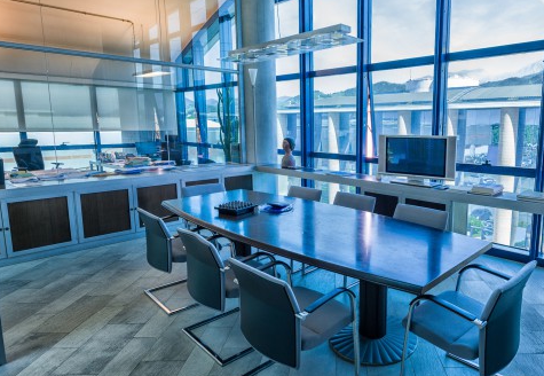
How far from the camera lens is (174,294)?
358 cm

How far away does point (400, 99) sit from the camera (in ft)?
15.3

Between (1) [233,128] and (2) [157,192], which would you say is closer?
(2) [157,192]

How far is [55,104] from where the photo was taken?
4.88 m

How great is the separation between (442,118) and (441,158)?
0.73m

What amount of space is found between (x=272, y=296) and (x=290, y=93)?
4.87 m

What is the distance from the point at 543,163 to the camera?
3420mm

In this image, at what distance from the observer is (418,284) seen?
170 centimetres

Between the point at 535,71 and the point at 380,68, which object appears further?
the point at 380,68

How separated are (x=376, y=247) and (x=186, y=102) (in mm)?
4466

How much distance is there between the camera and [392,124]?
4.81m

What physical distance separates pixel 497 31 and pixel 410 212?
243 cm

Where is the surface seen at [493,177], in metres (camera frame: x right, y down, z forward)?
(2.52, -0.12, 3.85)

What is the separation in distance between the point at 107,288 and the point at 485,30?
4.75 m

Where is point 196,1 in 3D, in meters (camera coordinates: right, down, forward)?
(-1.11, -2.85, 5.76)

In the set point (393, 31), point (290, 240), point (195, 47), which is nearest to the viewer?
point (290, 240)

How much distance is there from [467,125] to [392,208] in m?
1.32

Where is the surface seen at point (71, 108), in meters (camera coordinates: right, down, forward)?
(-2.45, -1.00, 4.97)

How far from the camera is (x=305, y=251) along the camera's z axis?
2236mm

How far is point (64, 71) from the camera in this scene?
193 inches

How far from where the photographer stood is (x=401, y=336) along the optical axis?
260 cm

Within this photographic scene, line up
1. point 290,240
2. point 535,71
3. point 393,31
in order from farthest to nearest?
point 393,31, point 535,71, point 290,240

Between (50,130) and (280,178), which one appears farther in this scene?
(280,178)
